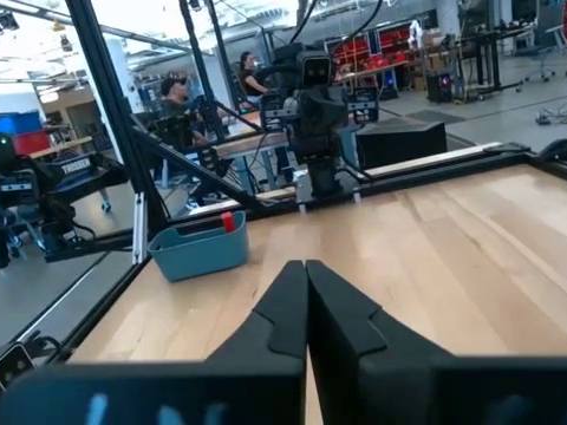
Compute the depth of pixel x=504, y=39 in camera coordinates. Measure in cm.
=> 502.5
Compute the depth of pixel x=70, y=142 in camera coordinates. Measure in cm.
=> 382.0
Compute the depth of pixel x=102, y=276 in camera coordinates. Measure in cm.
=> 290.0
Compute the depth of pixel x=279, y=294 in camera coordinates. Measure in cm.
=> 8.1
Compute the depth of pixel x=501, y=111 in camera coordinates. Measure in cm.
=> 465.4
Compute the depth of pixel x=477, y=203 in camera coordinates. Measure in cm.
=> 59.6
